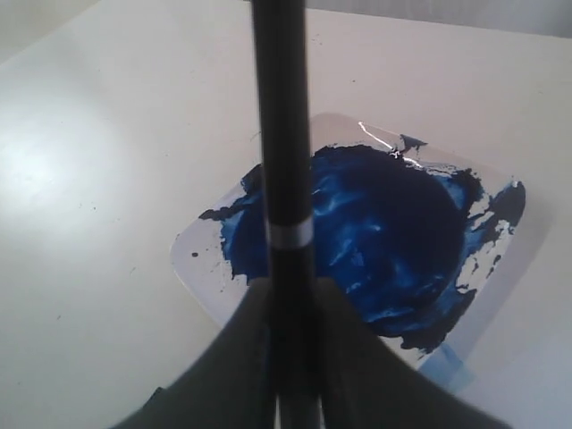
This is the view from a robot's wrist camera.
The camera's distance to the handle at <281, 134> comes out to 82 millimeters.
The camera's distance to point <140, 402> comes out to 329 millimeters.
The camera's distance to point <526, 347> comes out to 284 millimeters.
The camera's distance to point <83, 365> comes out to 365 millimeters.
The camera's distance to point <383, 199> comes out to 392 millimeters.
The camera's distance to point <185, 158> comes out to 521 millimeters.
